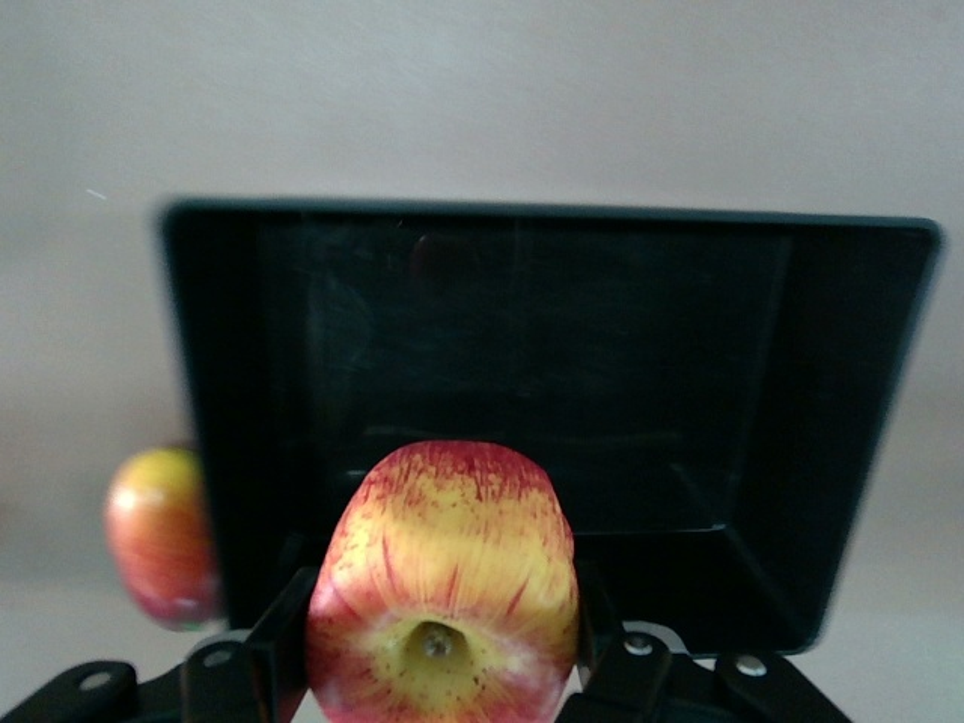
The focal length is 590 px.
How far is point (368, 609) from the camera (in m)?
0.123
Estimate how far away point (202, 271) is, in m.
0.246
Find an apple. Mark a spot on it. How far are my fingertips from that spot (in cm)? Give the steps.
Where the fingertips would meet: pixel (450, 588), depth ≈ 16.4 cm
Apple: pixel (442, 588), depth ≈ 12.2 cm
Ahead = object depth - fingertip depth = 12.2 - 16.4 = -4.2 cm
Right of the fingertips ≈ 0.1 cm
Down from the fingertips ≈ -1.6 cm
Straight-line distance = √(ahead² + right² + down²) = √((-4.2)² + 0.1² + (-1.6)²) = 4.5 cm
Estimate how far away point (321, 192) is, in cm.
31.2
